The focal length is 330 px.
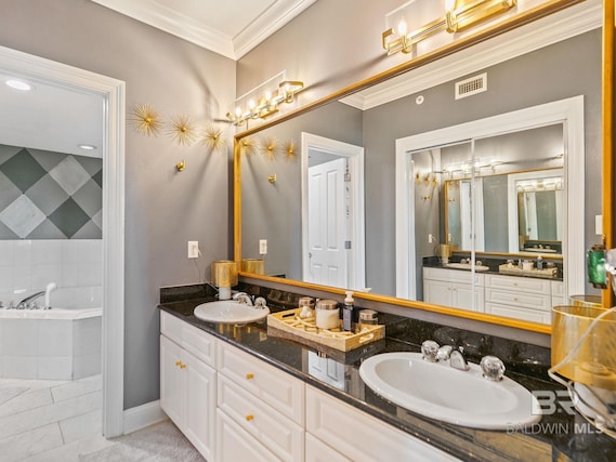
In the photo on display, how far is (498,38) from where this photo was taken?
125cm

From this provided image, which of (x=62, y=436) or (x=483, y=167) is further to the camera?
(x=62, y=436)

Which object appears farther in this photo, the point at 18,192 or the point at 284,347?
the point at 18,192

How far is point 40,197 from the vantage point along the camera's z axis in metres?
3.96

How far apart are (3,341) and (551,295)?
395 cm

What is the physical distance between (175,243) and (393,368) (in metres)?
1.64

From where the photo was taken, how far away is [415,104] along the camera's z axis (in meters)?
1.50

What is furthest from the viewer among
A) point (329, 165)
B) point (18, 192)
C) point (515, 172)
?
point (18, 192)

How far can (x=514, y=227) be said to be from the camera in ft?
4.06

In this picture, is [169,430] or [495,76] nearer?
[495,76]

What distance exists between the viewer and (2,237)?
3724mm

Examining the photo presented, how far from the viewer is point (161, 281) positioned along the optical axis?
219 cm

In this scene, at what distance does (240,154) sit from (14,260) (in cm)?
335

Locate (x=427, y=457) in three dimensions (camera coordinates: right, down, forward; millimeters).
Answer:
(290, 555, 834)

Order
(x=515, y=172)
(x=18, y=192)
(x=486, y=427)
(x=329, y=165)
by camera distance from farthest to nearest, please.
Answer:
(x=18, y=192), (x=329, y=165), (x=515, y=172), (x=486, y=427)

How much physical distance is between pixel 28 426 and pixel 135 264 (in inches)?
51.5

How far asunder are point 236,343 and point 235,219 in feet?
3.99

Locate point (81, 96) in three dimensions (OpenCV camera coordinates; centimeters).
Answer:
(-185, -110, 265)

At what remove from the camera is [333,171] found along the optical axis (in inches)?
71.7

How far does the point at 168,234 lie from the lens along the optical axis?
7.25ft

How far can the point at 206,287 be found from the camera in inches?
93.9

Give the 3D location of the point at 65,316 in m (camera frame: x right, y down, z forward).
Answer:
(-2.15, 0.76, 2.86)

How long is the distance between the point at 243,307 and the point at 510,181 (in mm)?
1561
